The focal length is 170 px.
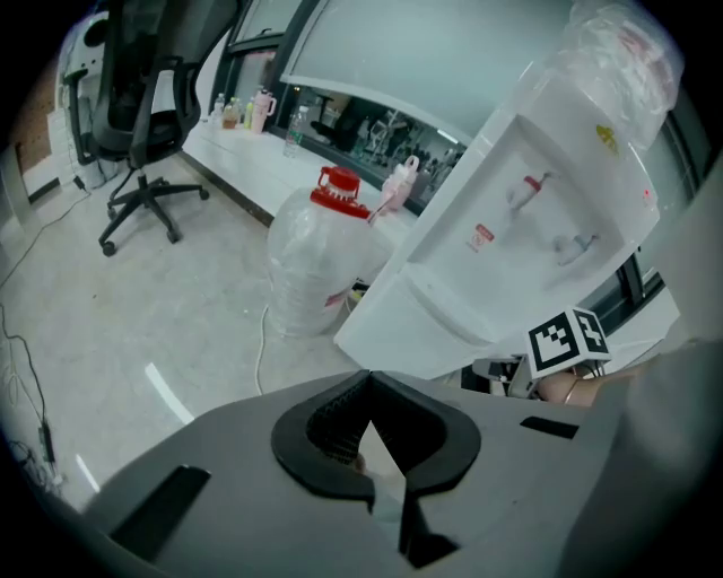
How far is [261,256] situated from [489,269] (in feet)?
2.723

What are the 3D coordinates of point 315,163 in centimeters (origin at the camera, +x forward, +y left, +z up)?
(68.3, 23.6, 59.0)

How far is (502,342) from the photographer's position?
27.5cm

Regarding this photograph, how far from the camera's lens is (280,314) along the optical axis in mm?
498

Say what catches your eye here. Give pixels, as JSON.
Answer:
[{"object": "office chair", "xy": [140, 124]}]

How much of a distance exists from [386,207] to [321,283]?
38.7cm

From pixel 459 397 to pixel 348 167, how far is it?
97.7cm

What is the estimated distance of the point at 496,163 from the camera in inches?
6.72

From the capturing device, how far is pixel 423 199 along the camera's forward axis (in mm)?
899

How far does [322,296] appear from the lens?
43.5 centimetres

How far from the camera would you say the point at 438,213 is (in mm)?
237

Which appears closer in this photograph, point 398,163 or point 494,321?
point 494,321

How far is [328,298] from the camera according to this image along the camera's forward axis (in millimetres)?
455

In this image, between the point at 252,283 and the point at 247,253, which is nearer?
the point at 252,283

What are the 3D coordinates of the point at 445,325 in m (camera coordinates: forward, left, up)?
(0.313, -0.156, -0.075)

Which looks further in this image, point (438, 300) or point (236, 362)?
point (236, 362)

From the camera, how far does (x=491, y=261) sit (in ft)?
0.809

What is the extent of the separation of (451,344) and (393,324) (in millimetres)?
139
